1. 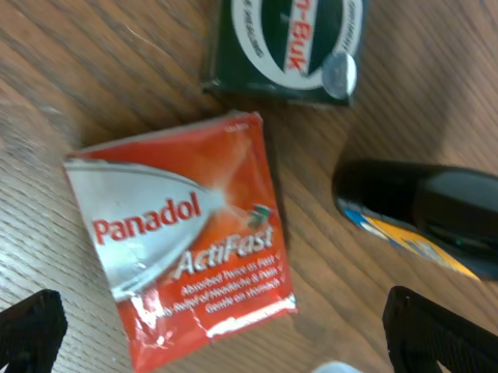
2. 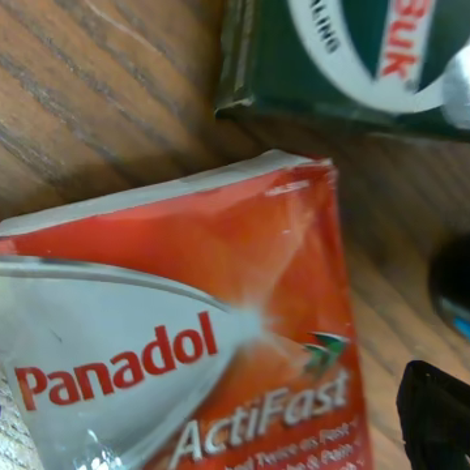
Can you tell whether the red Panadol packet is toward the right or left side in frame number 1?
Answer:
left
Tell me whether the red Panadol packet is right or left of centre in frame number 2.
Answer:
left
